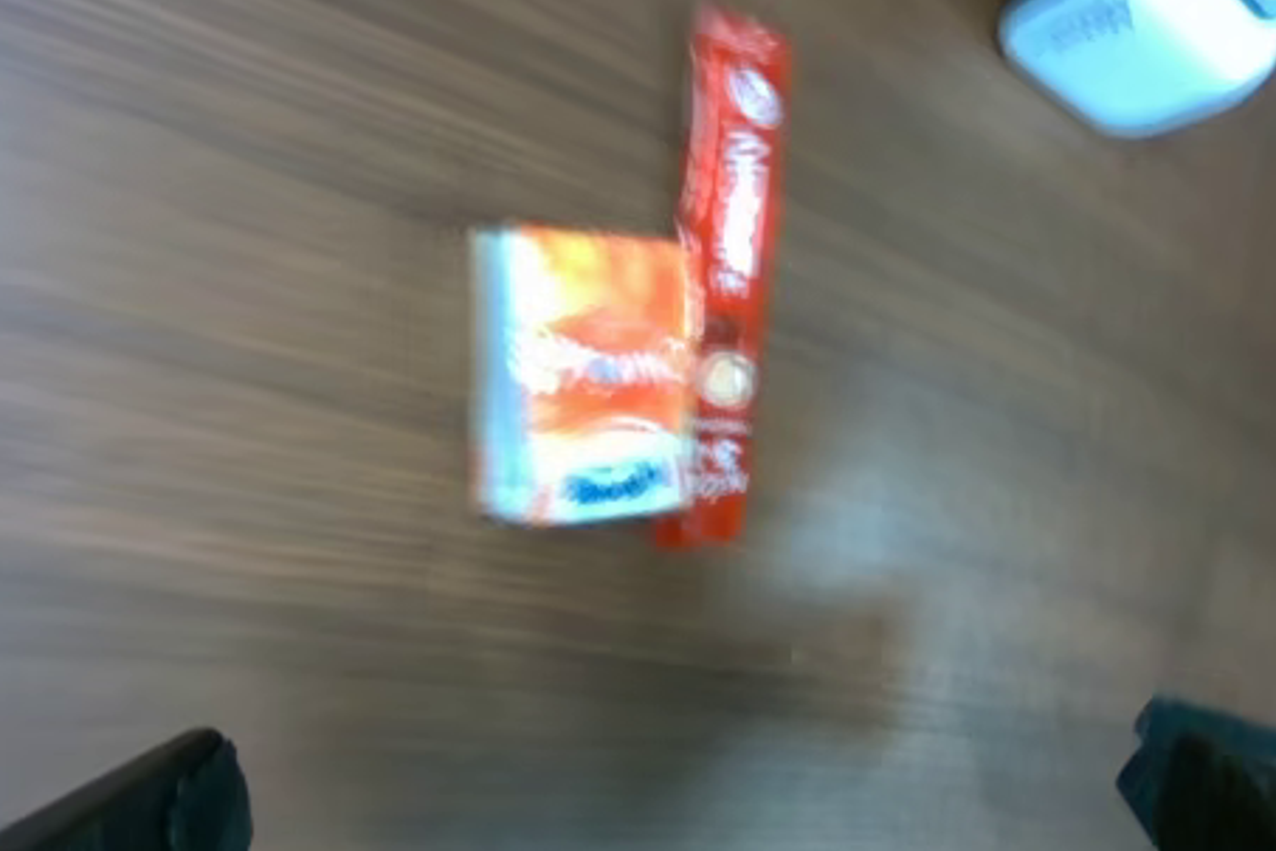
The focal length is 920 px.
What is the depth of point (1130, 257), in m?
0.39
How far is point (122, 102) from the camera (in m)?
0.20
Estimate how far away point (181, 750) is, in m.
0.09
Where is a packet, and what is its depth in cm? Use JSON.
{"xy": [730, 207], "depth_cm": 27.1}
